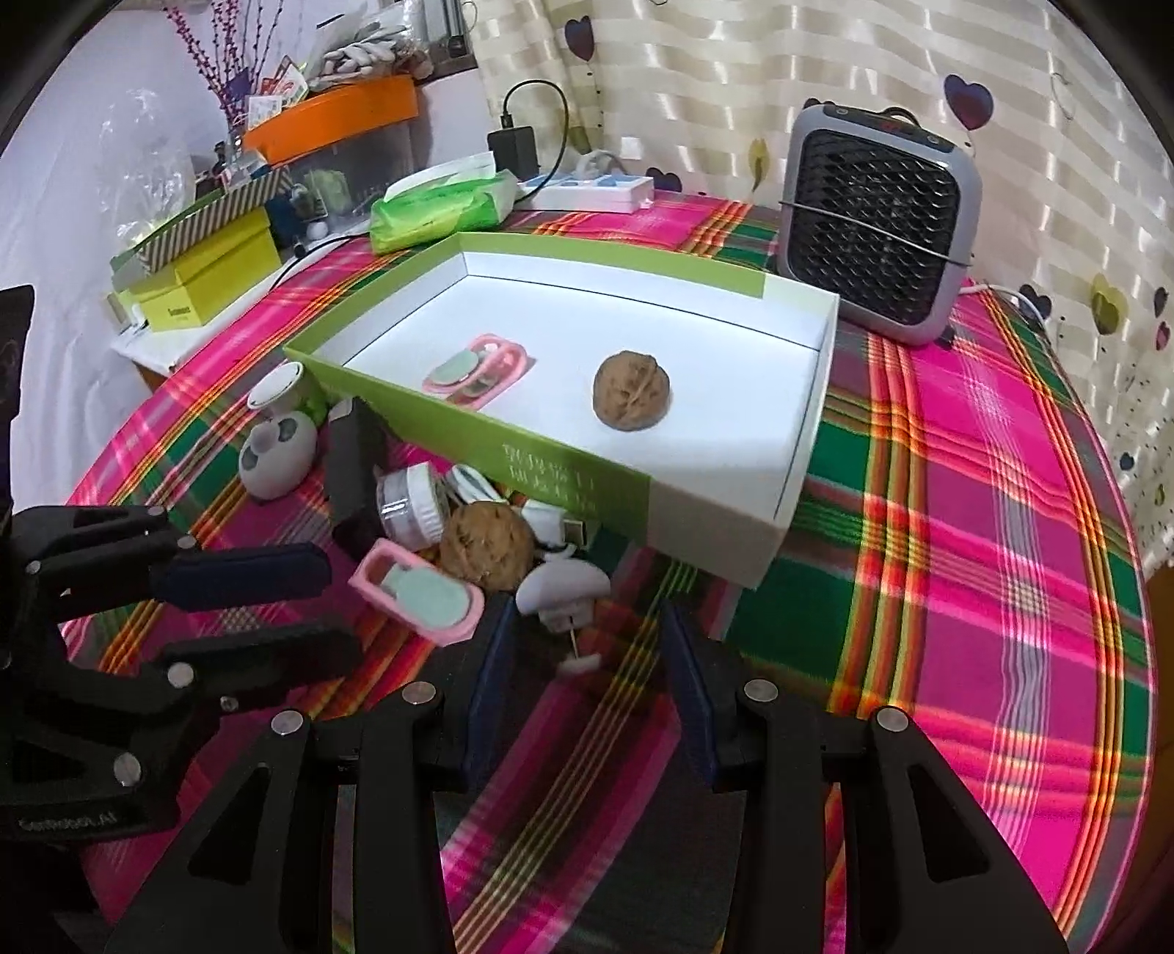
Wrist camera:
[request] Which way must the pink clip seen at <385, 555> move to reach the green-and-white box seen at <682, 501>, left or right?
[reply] right
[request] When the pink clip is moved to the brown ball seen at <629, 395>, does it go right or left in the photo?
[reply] right
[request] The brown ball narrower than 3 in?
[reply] Yes
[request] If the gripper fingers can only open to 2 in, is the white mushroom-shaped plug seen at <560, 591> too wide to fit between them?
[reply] No
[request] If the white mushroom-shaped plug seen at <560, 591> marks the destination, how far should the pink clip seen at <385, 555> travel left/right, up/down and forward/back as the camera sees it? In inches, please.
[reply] right by 2.1, down by 0.2, back by 0.5
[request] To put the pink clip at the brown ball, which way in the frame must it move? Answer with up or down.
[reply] up
